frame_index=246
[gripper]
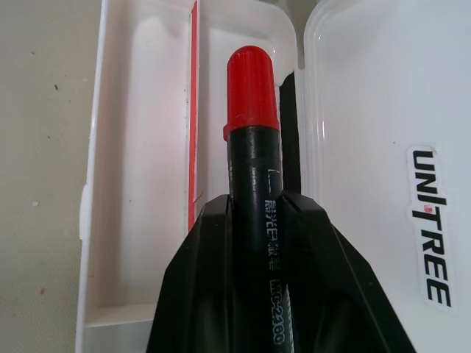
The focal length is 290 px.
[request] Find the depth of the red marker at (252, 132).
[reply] 3.6 in
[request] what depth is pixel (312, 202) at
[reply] 3.3 in
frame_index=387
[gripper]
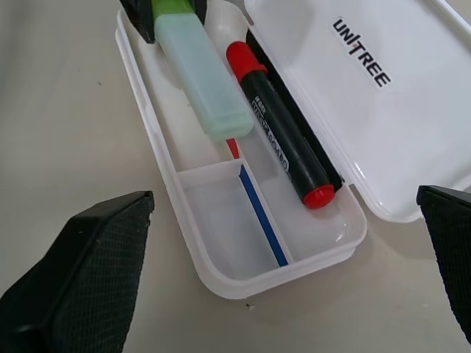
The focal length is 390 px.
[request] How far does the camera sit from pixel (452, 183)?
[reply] 6.7 in
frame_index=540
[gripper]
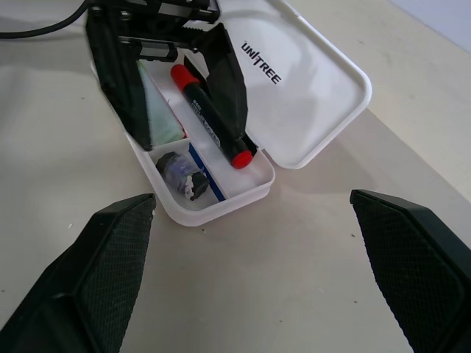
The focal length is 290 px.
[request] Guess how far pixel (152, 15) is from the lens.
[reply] 6.6 in
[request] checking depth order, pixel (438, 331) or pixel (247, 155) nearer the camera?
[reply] pixel (438, 331)
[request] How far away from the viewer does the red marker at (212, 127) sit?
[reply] 9.1 in
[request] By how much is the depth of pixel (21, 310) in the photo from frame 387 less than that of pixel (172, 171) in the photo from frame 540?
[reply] 5.6 in
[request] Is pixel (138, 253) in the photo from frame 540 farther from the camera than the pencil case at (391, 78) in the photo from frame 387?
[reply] no
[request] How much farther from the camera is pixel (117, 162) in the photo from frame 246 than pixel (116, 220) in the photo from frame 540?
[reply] 1.7 in
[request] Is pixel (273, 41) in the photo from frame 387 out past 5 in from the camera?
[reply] yes
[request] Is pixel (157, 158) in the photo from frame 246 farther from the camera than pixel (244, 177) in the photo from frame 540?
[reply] no
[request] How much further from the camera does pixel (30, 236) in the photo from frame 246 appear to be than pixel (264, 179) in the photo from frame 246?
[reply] 0.8 in
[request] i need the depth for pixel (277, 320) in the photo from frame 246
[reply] 3.0 in
